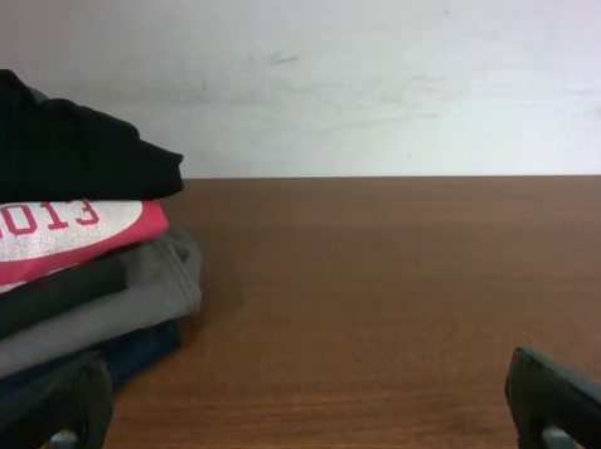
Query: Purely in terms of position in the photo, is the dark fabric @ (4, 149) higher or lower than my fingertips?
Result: In the photo, the dark fabric @ (4, 149) appears higher than the fingertips.
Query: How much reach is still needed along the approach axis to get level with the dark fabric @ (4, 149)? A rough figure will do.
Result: About 18 cm along the axis.
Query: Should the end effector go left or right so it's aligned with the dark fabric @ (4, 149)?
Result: Should be left.
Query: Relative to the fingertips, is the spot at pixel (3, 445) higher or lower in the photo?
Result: The spot at pixel (3, 445) is lower in the photo.
